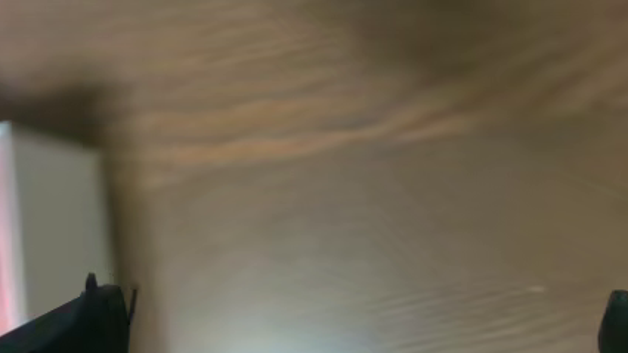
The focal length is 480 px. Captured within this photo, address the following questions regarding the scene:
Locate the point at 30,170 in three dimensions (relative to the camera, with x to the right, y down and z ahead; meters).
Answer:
(-0.155, -0.004, 0.279)

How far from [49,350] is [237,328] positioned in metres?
0.26

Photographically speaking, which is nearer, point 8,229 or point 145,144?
point 8,229

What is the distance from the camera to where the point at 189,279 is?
338mm

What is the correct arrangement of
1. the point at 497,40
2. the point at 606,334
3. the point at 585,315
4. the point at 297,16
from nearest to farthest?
the point at 606,334
the point at 585,315
the point at 497,40
the point at 297,16

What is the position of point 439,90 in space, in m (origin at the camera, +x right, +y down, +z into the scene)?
(0.089, -0.060, 0.328)

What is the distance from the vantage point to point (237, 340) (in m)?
0.33

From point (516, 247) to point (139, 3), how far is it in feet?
1.06

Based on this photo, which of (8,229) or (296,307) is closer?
(8,229)

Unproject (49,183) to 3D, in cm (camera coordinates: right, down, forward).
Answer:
(-15.2, 0.4, 29.3)

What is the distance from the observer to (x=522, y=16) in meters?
0.33

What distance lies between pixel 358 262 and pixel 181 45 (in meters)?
0.20

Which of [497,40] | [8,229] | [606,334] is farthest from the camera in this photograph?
[497,40]

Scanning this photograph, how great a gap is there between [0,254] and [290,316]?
0.679 ft

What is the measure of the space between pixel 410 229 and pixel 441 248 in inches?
0.95

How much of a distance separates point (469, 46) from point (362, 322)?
20.5 centimetres

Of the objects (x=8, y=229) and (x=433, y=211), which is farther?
(x=433, y=211)

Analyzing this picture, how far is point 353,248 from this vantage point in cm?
32.5

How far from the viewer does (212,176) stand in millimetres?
344

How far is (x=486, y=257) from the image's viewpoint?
12.32 inches

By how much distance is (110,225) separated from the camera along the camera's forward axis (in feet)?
1.14

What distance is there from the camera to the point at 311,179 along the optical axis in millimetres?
334

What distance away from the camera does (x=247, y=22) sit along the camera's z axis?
13.85 inches
